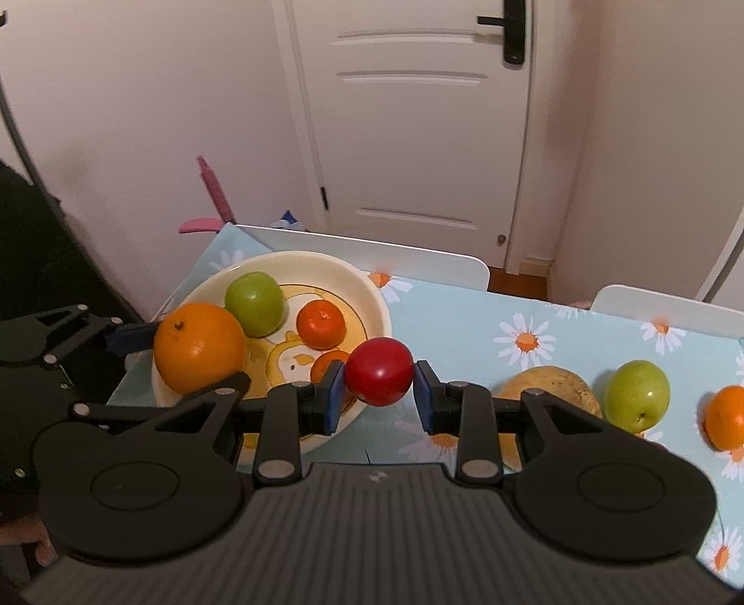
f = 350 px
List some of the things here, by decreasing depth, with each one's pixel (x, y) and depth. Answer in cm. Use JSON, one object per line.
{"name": "white door", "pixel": [416, 111], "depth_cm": 103.5}
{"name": "black door handle", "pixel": [513, 23], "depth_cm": 70.8}
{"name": "round plate", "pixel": [279, 357], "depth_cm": 27.6}
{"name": "green apple", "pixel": [257, 301], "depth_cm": 26.9}
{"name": "brown potato", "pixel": [562, 383], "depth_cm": 18.0}
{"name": "green apple", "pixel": [637, 397], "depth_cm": 17.7}

